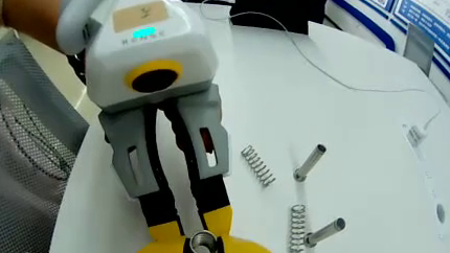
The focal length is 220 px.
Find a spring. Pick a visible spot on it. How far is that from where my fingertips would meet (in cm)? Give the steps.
Where the fingertips would meet: pixel (210, 234), depth ≈ 12.5 cm
Spring: pixel (266, 178), depth ≈ 23.2 cm
Ahead = object depth − fingertip depth = 23.2 − 12.5 = 10.7 cm
Right of the fingertips ≈ 6.4 cm
Down from the fingertips ≈ -1.3 cm
Distance = √(ahead² + right² + down²) = √(10.7² + 6.4² + (-1.3)²) = 12.5 cm
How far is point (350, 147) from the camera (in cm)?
28.1
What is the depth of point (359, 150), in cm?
28.0
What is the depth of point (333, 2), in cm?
281.2
